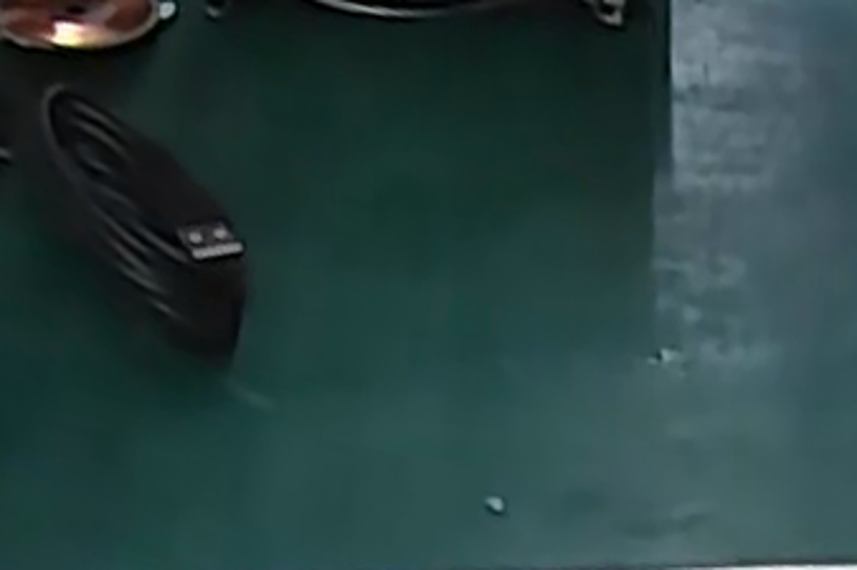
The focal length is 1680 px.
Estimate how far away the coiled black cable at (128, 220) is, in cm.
39.3
